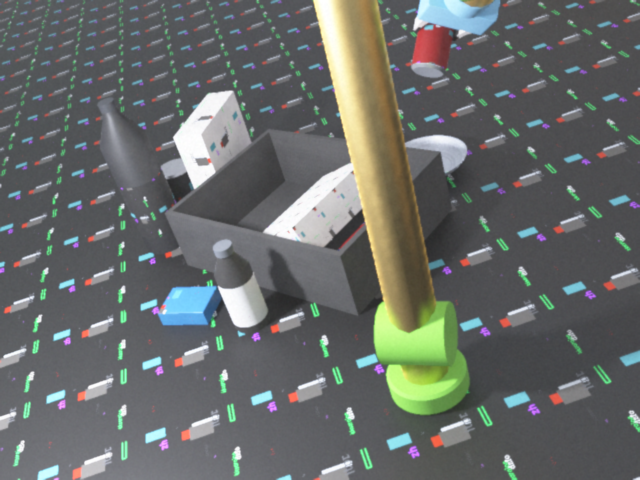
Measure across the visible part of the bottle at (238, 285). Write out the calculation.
Real size: about 5.8 cm
Edges: (221, 293), (255, 279)
Size in pixels = sqrt((255 - 221)^2 + (293 - 279)^2) = 37 px
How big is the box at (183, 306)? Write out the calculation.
Real size: about 9.6 cm
Edges: (161, 307), (217, 305)
Size in pixels = sqrt((217 - 161)^2 + (307 - 305)^2) = 56 px
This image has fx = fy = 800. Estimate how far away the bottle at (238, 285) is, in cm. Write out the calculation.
Depth = focal length * real size / size in pixels = 800 * 5.8 / 37 = 125.4 cm
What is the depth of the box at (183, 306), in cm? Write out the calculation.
Depth = focal length * real size / size in pixels = 800 * 9.6 / 56 = 137.1 cm
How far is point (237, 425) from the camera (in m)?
1.131
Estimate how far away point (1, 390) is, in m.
1.337
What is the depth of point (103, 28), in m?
2.926
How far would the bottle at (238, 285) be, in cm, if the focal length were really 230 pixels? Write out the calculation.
Depth = focal length * real size / size in pixels = 230 * 5.8 / 37 = 36.1 cm
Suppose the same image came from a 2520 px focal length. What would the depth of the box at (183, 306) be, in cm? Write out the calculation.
Depth = focal length * real size / size in pixels = 2520 * 9.6 / 56 = 432.0 cm
